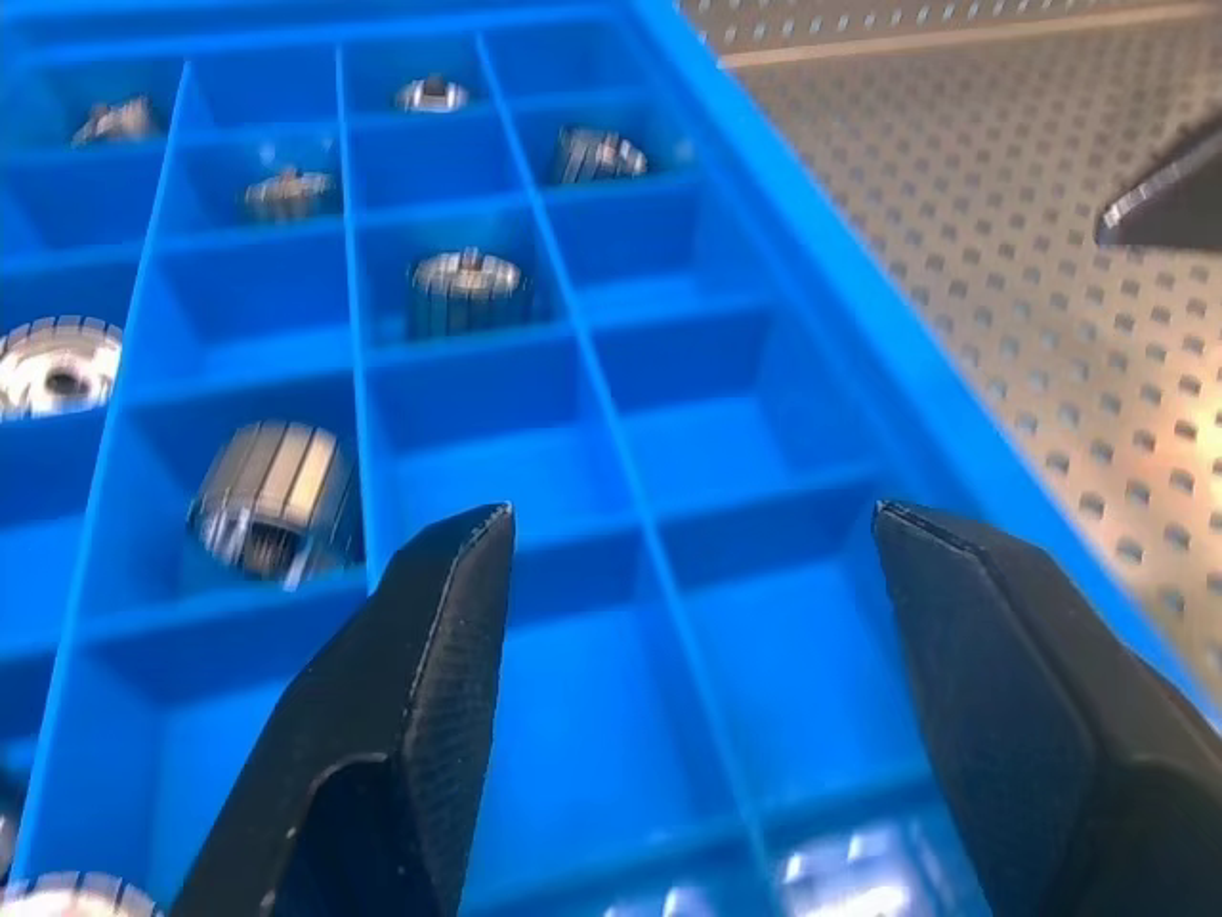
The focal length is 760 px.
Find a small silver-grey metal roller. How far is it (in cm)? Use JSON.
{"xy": [273, 514], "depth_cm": 14.8}
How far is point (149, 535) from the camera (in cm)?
15.9
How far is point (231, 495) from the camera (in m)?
0.148
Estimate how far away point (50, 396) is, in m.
0.169
